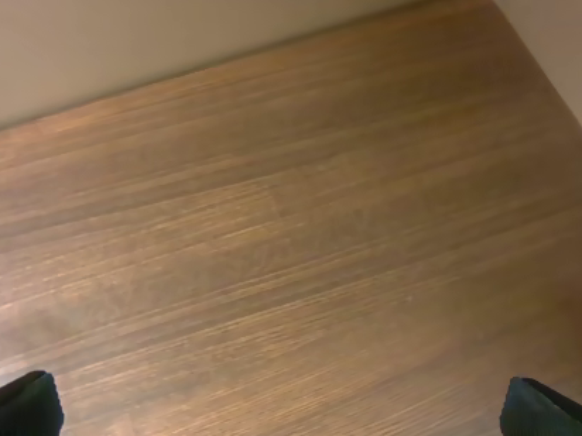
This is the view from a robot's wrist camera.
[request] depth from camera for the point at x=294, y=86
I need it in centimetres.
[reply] 45.9 cm
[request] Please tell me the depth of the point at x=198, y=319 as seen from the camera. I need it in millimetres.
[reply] 371 mm
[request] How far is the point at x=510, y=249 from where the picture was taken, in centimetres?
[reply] 40.9 cm
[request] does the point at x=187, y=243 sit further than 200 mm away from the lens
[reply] yes
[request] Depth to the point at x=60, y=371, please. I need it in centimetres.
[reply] 34.9 cm
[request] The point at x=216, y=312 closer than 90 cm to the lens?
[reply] yes
